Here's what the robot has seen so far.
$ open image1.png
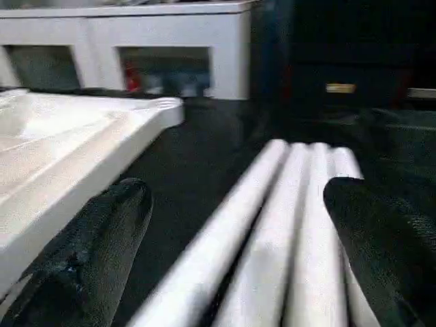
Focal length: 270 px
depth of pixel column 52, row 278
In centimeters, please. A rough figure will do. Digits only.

5

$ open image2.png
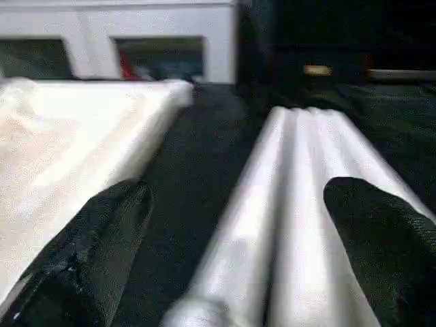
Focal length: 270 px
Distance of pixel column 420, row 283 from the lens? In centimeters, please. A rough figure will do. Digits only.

6

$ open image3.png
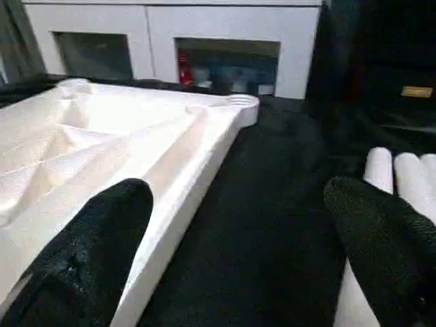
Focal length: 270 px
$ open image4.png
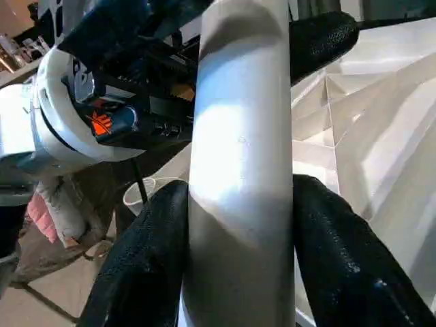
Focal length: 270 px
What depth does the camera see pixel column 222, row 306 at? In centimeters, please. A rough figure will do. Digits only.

8

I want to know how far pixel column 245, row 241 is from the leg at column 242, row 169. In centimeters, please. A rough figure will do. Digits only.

2

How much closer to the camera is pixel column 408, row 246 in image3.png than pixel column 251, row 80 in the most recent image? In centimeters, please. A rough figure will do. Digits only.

3

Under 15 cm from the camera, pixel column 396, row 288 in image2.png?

yes

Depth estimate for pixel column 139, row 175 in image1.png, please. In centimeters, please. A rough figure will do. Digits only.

34

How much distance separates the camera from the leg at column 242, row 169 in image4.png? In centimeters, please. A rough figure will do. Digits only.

9

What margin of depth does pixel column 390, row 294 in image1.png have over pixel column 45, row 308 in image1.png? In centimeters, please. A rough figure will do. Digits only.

2

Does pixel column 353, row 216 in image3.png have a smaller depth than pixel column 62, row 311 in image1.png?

no

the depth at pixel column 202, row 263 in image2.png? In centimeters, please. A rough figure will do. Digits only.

24

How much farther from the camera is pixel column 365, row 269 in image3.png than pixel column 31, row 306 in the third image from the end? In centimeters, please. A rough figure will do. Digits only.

3

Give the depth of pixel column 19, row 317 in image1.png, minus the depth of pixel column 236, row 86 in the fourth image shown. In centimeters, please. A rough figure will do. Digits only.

-4

